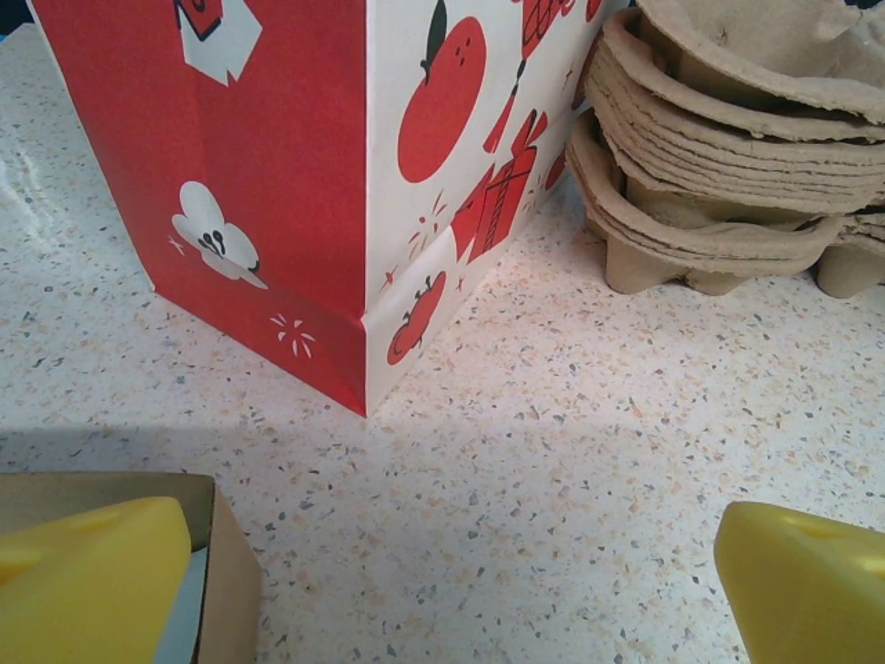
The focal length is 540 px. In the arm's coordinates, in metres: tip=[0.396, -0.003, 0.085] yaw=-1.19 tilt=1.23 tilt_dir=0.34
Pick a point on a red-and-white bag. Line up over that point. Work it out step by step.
Red-and-white bag: pixel (277, 181)
Where the gripper would land: (421, 639)
Gap right in the picture ≈ -0.044 m
Gap up in the picture ≈ 0.077 m
Picture right, in the arm's axes = (cos(yaw), sin(yaw)) = (cos(-1.19), sin(-1.19)) = (0.372, -0.928)
Picture up, in the arm's axes = (-sin(yaw), cos(yaw)) = (0.928, 0.372)
Move = gap right × picture right + gap up × picture up = -0.044 × (0.372, -0.928) + 0.077 × (0.928, 0.372) = (0.055, 0.069) m
Goal = tip + move = (0.396, -0.003) + (0.055, 0.069) = (0.451, 0.066) m
Length of the move = √(0.055² + 0.069²) = 0.088 m
Lined up before moving (within 0.02 m)? 0.088 ≥ 0.02, so no
